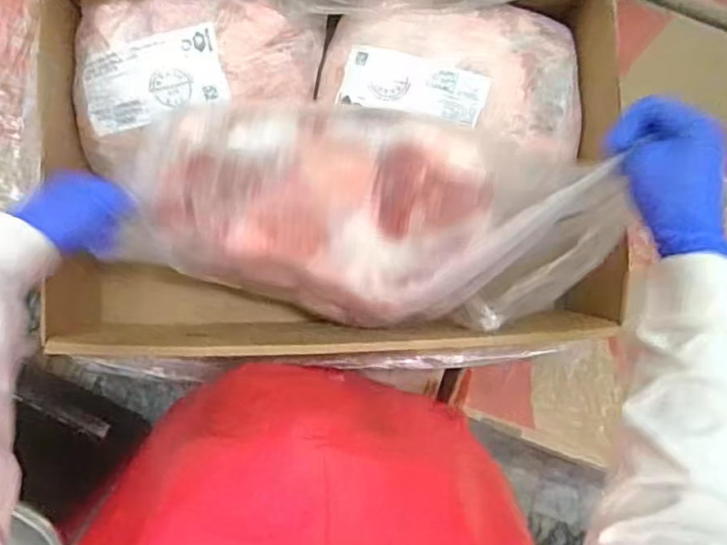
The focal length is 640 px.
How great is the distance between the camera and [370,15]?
67.3 centimetres

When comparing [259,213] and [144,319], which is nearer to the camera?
[259,213]

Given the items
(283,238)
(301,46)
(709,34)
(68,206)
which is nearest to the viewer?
(68,206)

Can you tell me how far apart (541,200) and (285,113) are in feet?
0.772

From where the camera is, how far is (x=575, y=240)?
55.7 cm

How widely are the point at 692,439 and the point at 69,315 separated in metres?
0.628

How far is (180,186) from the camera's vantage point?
0.572 m

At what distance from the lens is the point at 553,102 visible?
70.4cm

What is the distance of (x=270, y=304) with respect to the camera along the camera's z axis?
0.753 meters

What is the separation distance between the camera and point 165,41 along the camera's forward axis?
2.142 ft

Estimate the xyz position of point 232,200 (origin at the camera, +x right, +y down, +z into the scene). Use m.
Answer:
(-0.120, -0.066, 0.575)

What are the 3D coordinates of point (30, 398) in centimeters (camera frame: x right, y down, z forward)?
(-49.0, 18.4, 93.2)

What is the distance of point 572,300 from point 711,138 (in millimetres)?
363

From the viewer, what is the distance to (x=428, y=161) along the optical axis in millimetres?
548

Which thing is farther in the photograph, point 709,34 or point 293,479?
point 709,34

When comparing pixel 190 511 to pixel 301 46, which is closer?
pixel 190 511

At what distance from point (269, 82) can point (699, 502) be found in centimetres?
53.7

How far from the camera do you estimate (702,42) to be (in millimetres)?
864

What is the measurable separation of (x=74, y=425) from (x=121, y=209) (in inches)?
21.74

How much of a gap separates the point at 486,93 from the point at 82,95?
1.455 feet

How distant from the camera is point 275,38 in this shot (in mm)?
664

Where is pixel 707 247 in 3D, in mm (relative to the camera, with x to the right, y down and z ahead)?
(244, -18, 459)

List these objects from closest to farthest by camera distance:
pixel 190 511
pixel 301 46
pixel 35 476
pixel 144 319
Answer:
pixel 190 511 → pixel 301 46 → pixel 144 319 → pixel 35 476
